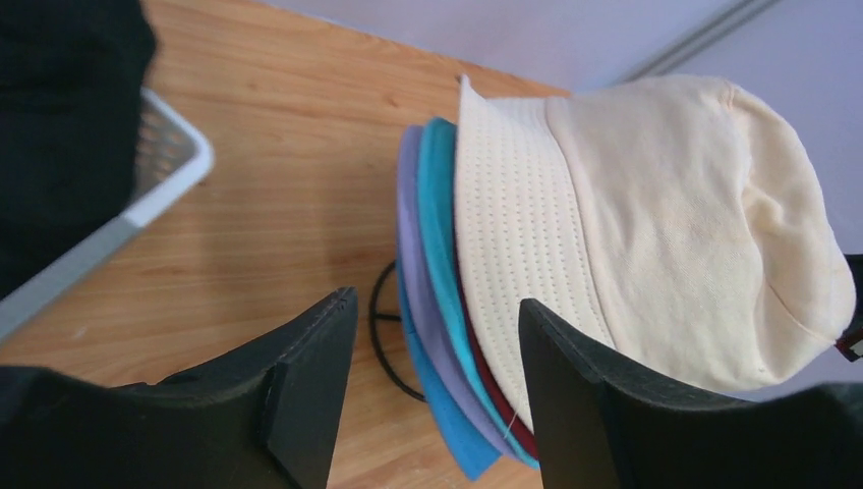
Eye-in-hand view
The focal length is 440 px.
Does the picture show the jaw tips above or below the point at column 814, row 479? above
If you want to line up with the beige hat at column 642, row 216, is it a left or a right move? right
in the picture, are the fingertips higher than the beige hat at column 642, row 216 no
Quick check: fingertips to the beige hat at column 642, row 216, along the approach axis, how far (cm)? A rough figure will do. 7
